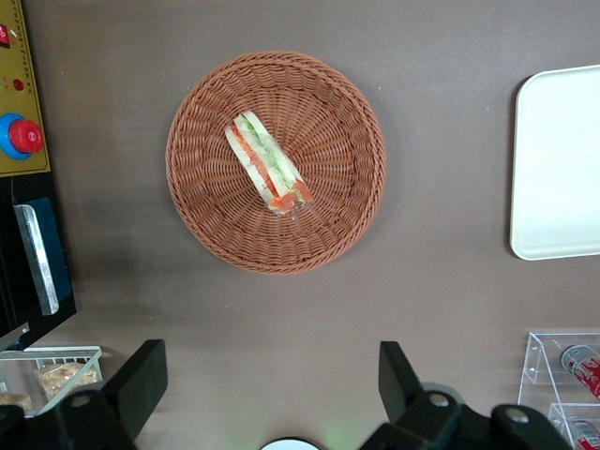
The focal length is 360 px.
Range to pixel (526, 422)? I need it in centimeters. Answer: Around 9 cm
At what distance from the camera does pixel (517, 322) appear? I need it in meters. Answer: Around 0.58 m
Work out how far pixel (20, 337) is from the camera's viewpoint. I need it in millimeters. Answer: Around 476 mm
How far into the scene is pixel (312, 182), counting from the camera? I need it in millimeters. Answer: Around 523 mm
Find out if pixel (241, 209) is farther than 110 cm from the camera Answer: No
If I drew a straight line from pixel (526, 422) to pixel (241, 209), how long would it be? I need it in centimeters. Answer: Around 48 cm
